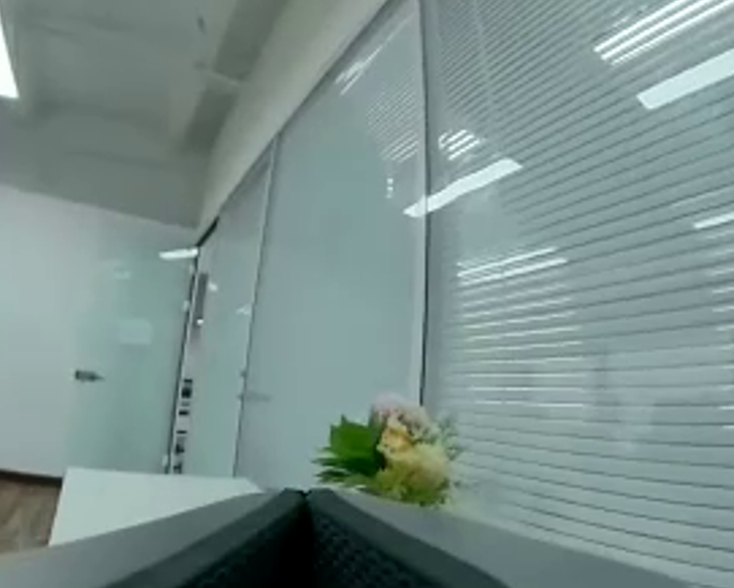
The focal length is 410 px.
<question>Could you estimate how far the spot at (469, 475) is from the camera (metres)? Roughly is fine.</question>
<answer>Approx. 0.64 metres.</answer>
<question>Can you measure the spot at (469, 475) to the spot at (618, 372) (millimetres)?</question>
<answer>Approx. 296 millimetres.</answer>
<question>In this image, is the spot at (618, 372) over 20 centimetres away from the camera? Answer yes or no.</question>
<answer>Yes.</answer>
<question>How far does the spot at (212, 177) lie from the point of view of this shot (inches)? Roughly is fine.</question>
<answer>Approx. 120 inches.</answer>
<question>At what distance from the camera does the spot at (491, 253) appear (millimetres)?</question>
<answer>Approx. 694 millimetres.</answer>
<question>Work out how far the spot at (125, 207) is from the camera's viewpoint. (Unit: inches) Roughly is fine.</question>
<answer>Approx. 117 inches.</answer>
